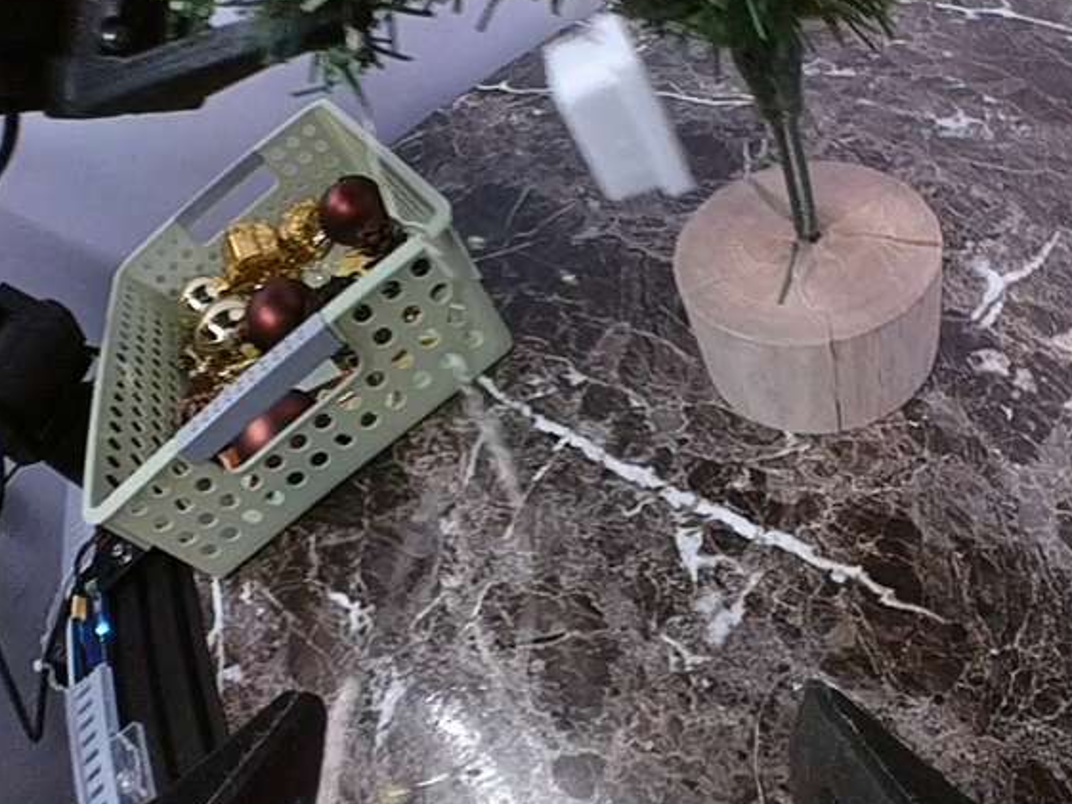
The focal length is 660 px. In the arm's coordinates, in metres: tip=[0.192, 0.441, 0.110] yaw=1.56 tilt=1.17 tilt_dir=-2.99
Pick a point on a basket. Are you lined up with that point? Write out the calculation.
Basket: pixel (375, 363)
Spot straight below the gripper: (686, 784)
Error right in the image ≈ -0.104 m
Error up in the image ≈ 0.160 m
Image right, in the arm's axes = (cos(yaw), sin(yaw)) = (cos(1.56), sin(1.56)) = (0.011, 1.000)
Image up, in the arm's axes = (-sin(yaw), cos(yaw)) = (-1.000, 0.011)
Move = error right × image right + error up × image up = -0.104 × (0.011, 1.000) + 0.160 × (-1.000, 0.011) = (-0.161, -0.102) m
Goal = tip + move = (0.192, 0.441) + (-0.161, -0.102) = (0.031, 0.339) m
Length of the move = √((-0.161)² + (-0.102)²) = 0.191 m
Lined up (within 0.02 m)? 0.191 ≥ 0.02, so no
